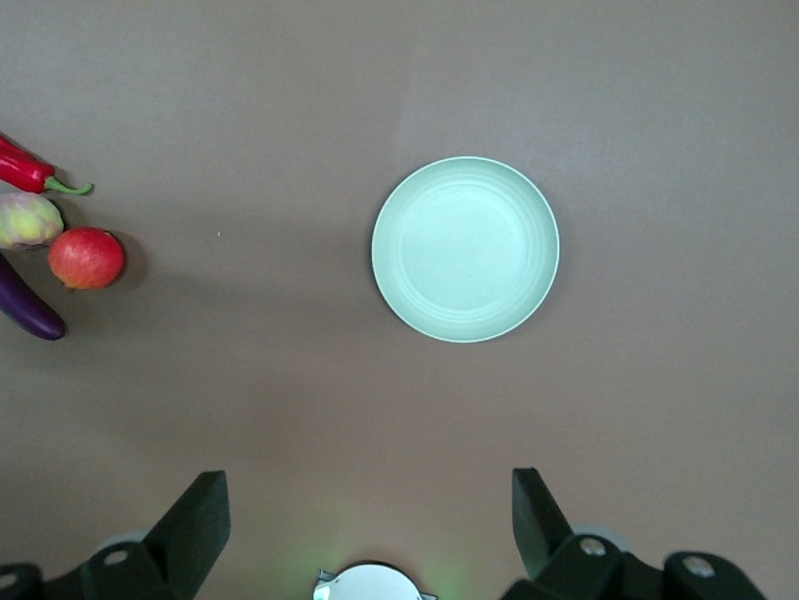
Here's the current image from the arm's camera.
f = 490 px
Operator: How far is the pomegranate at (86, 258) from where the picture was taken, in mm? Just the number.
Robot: 575
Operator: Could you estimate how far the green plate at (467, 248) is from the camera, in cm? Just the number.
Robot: 59.3
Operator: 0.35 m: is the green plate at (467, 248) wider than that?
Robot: no
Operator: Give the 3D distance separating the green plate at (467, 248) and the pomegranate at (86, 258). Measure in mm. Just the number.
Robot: 459
